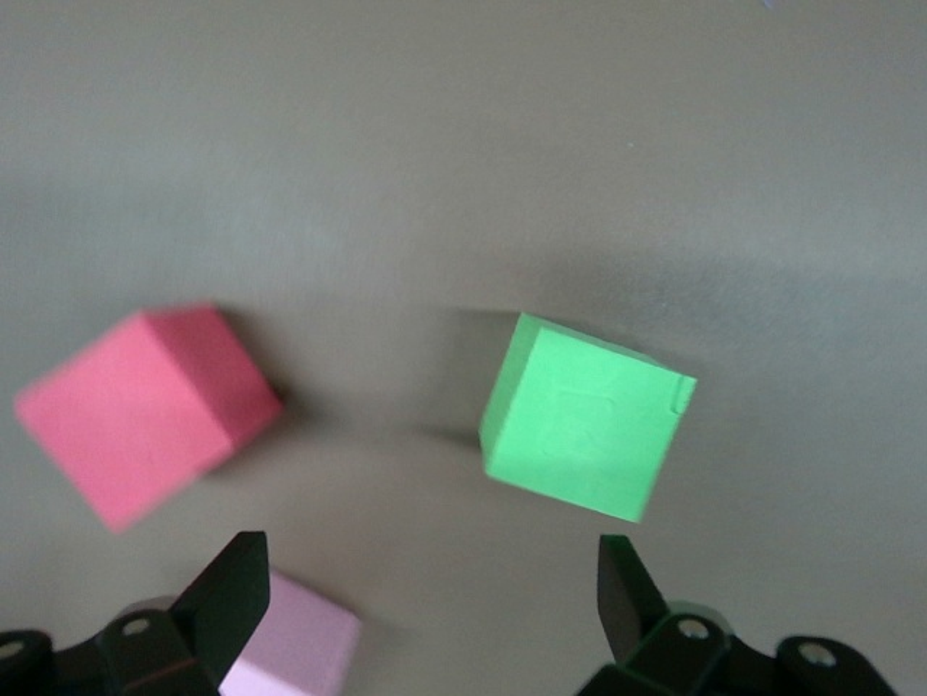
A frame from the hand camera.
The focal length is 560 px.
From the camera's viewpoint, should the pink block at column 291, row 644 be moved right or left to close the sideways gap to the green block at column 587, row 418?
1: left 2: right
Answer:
2
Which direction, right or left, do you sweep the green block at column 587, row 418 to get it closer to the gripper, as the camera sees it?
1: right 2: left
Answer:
2
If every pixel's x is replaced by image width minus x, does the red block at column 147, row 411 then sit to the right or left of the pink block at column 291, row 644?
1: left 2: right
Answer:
2
